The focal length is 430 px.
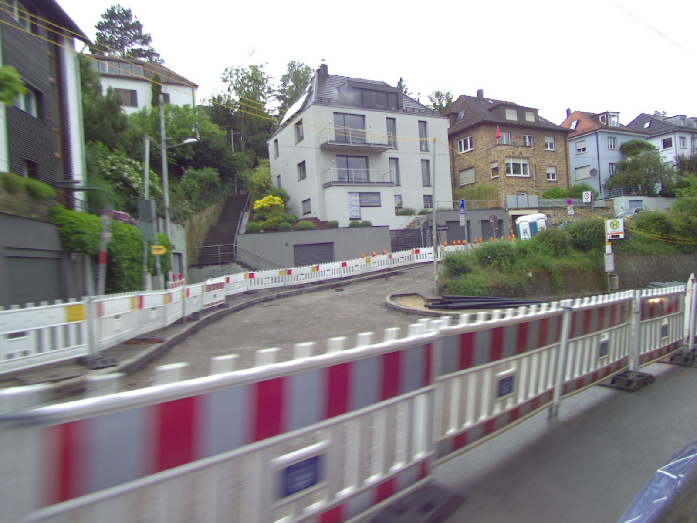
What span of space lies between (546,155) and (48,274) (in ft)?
149

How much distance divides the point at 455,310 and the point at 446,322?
1581 millimetres

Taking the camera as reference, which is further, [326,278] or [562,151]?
[562,151]

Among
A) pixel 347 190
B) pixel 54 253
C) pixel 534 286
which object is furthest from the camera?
pixel 347 190

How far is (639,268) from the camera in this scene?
24.0 meters

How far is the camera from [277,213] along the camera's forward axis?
101ft

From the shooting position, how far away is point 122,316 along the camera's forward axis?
8609 millimetres

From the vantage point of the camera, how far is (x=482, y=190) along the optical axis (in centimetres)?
3694

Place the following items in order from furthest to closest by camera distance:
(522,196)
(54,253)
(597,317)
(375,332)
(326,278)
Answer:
(522,196), (326,278), (375,332), (54,253), (597,317)

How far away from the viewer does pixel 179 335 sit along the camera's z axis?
11.0m

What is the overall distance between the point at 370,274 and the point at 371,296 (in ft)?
23.8

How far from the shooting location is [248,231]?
27553 millimetres

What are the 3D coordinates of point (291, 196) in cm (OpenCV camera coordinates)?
(-483, -522, 3610)

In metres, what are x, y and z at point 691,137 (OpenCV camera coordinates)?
(43.57, -15.20, 57.50)

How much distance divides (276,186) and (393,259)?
1200 centimetres

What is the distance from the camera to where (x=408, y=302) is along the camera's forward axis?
16967mm

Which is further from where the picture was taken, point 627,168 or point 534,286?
point 627,168

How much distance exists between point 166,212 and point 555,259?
20015mm

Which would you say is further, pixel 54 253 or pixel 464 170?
pixel 464 170

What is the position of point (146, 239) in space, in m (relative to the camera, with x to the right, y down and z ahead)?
(-7.38, -0.78, 15.36)

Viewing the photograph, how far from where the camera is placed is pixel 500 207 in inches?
1388

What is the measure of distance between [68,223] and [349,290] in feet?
47.8

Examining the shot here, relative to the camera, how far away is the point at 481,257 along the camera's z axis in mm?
18796
